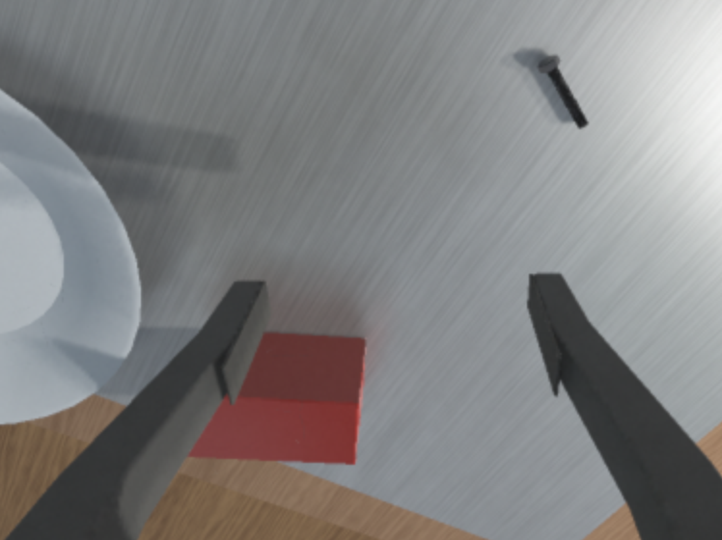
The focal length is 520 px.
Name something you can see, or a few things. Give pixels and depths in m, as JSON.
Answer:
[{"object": "bolt", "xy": [562, 89], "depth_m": 0.189}, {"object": "box", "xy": [292, 404], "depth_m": 0.241}]

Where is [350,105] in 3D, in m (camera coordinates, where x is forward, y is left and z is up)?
(0.207, 0.004, 0.068)

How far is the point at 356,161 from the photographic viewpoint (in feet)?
0.724

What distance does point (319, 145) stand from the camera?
21.8 centimetres

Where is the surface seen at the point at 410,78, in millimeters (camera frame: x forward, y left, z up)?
(199, -20, 77)

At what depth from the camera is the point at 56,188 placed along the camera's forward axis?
228 millimetres

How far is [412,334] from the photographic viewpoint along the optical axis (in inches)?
10.68

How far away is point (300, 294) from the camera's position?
26.2cm

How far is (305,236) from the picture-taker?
244 mm

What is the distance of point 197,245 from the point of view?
25.2 cm

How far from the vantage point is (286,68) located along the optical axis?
0.201 m
